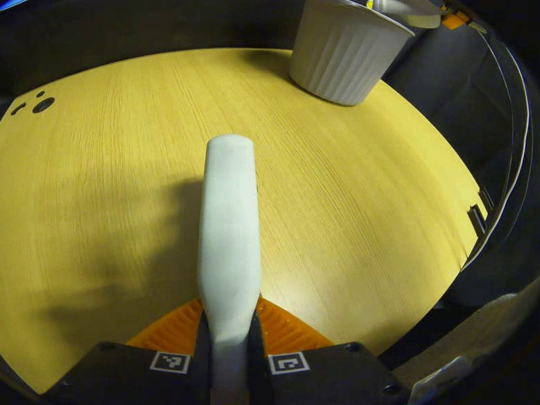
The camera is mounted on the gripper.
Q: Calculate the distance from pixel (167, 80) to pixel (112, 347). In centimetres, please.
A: 42.0
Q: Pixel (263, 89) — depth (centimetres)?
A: 35.1
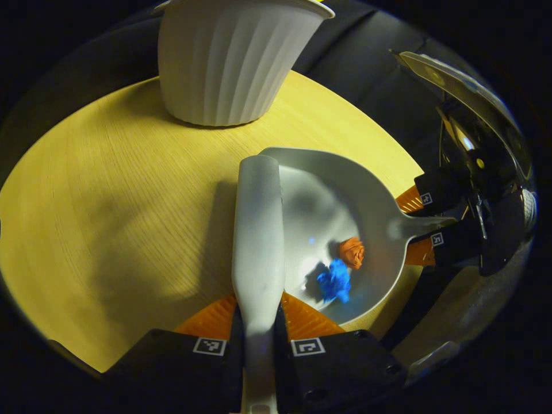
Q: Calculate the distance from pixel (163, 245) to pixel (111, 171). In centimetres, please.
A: 16.2
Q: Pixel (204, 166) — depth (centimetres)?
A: 23.4
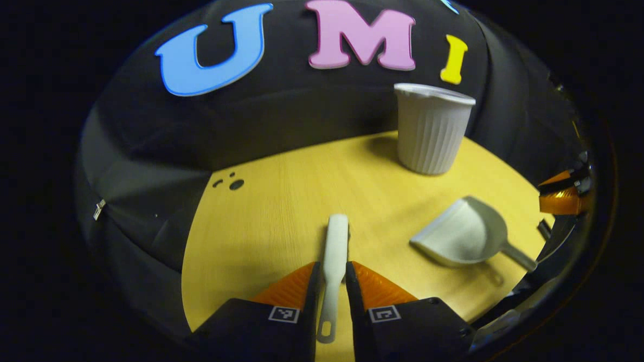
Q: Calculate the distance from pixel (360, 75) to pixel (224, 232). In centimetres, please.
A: 55.8
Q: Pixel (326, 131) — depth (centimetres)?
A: 52.0
